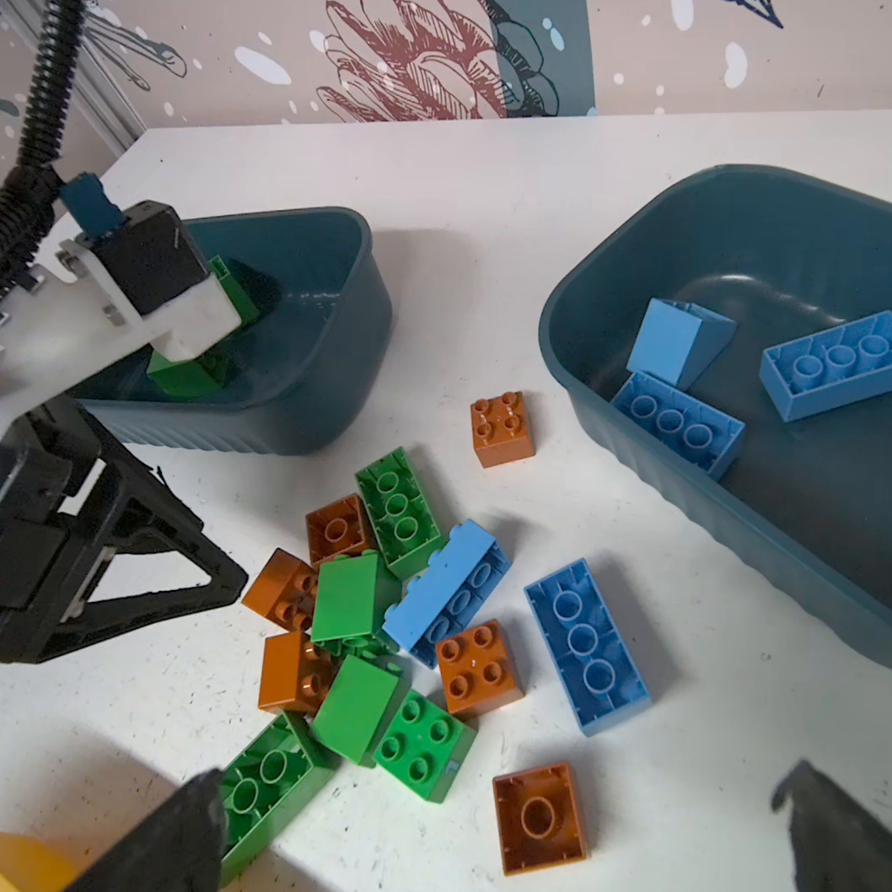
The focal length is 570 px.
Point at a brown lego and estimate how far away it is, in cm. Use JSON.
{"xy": [536, 803], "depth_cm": 22.4}
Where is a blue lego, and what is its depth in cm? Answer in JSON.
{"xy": [592, 658], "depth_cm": 24.9}
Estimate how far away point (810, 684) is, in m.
0.237
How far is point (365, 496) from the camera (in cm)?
31.7
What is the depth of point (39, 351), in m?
0.196
